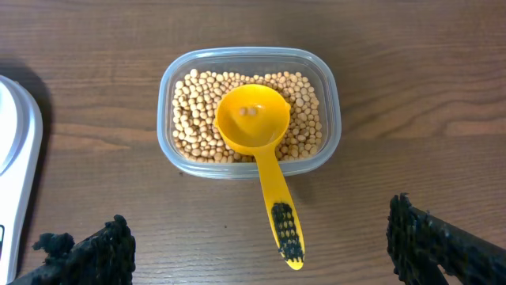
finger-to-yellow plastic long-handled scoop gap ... 168 millimeters
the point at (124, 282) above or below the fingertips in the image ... below
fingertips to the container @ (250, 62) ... 192 millimeters
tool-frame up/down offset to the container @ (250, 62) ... up by 37 millimeters
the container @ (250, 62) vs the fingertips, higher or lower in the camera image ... higher
